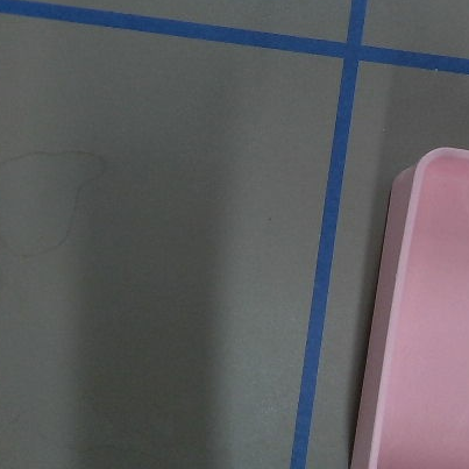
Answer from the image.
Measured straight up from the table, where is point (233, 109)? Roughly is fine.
It's 0 mm up.
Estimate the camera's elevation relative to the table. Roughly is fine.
It's 358 mm up.
